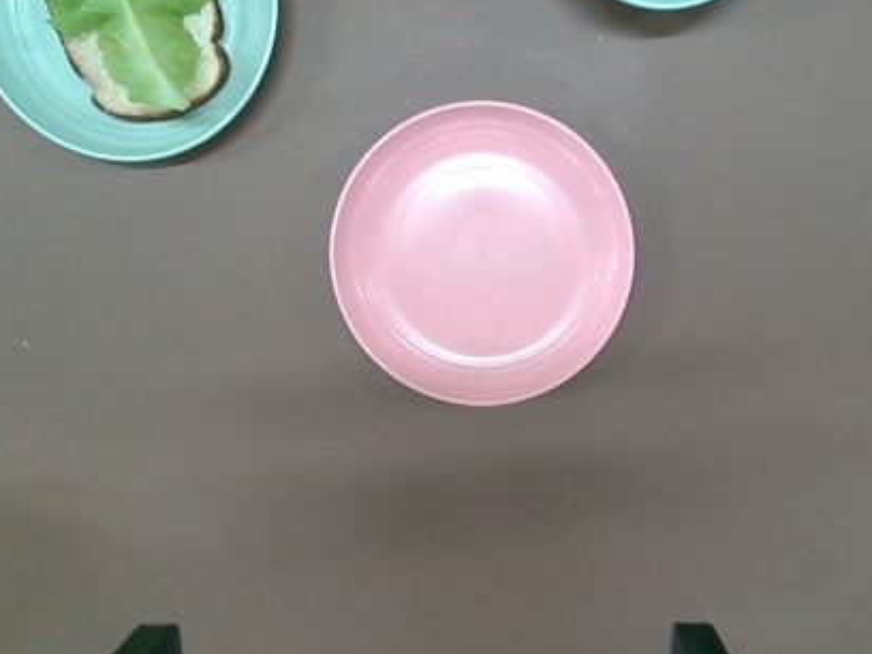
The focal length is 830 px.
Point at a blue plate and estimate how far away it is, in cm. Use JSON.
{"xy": [16, 43], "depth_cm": 53.4}
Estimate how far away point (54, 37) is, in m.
0.54
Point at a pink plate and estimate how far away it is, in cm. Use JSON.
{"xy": [481, 225], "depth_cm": 55.4}
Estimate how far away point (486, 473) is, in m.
0.58
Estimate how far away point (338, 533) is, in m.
0.59
